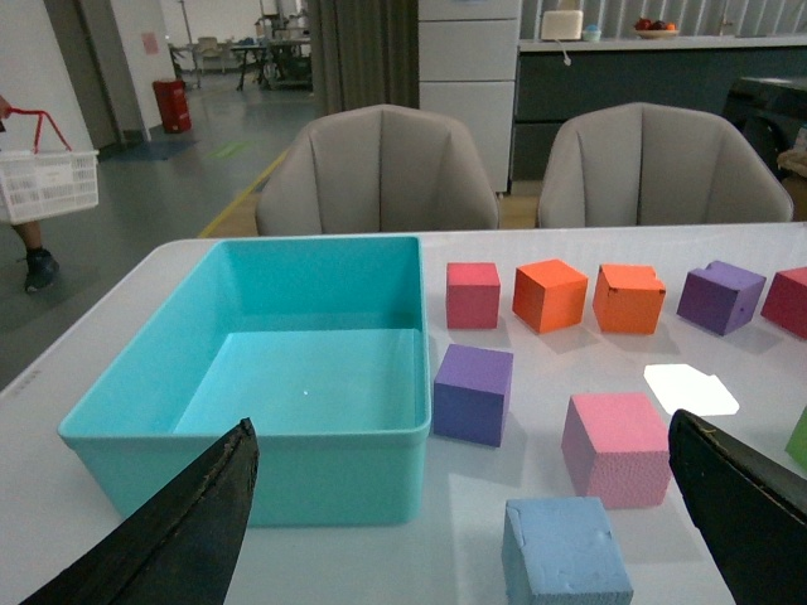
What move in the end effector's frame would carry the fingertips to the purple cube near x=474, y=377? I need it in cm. right by 5.0 centimeters / down by 18.6 centimeters / forward by 25.3 centimeters
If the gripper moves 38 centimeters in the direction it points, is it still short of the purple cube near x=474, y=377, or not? nope
